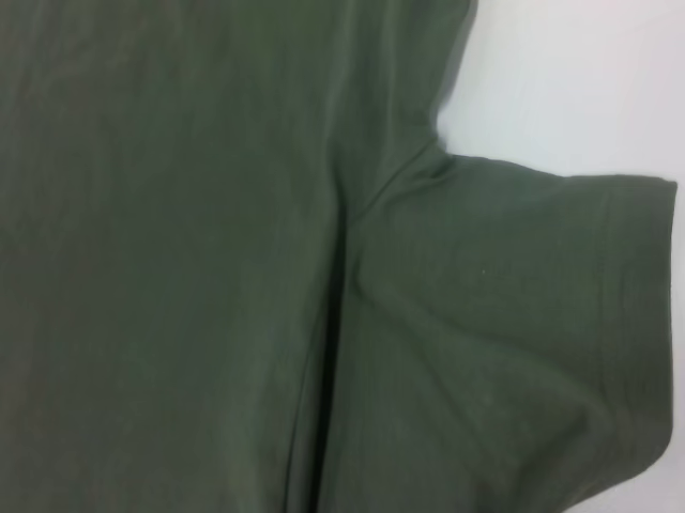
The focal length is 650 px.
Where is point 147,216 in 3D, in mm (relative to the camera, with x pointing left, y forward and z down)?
(89, 288, -18)

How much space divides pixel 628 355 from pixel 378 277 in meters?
0.09

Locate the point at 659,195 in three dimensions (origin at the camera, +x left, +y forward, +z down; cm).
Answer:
(-10.5, 22.1, -2.1)

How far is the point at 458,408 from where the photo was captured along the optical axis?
0.697ft

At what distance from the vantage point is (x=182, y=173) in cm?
29.1

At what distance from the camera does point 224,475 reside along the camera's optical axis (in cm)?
22.8

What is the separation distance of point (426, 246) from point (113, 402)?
13.5 cm

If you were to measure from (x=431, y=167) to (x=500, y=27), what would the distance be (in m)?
0.07

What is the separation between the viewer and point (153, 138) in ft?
1.00

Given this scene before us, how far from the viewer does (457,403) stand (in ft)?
0.70

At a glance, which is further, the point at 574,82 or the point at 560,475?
the point at 574,82

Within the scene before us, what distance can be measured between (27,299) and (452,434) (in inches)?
7.83

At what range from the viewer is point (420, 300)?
0.761 feet

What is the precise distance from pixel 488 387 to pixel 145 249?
0.516 feet

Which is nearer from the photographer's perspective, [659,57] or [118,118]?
[659,57]

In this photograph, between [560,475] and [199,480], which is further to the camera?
[199,480]

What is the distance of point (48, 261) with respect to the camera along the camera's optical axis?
297mm

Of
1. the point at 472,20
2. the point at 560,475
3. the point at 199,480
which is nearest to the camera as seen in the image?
the point at 560,475

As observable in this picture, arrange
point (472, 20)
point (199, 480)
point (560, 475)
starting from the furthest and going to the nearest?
1. point (472, 20)
2. point (199, 480)
3. point (560, 475)

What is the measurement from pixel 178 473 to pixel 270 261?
0.278 feet

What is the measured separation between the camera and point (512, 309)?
220 mm

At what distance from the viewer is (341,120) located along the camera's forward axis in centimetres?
26.9

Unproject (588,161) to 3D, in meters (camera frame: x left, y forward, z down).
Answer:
(-0.086, 0.235, -0.035)
